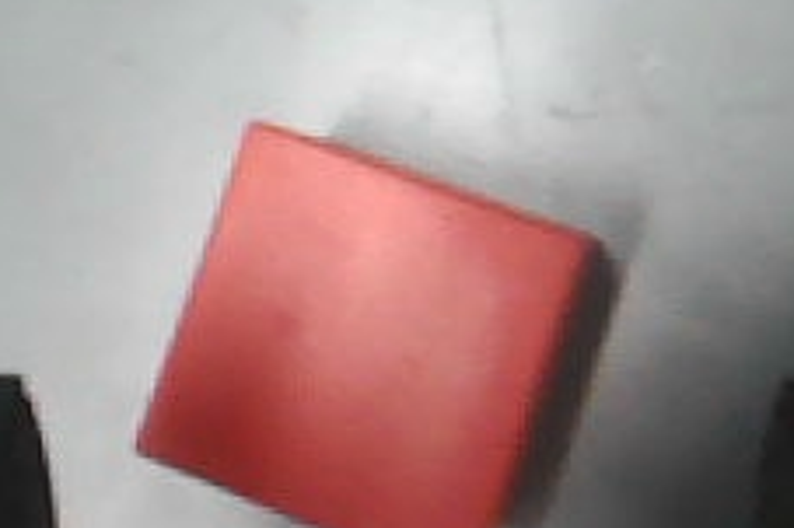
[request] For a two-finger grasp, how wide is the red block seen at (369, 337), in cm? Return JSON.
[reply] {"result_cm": 3.5}
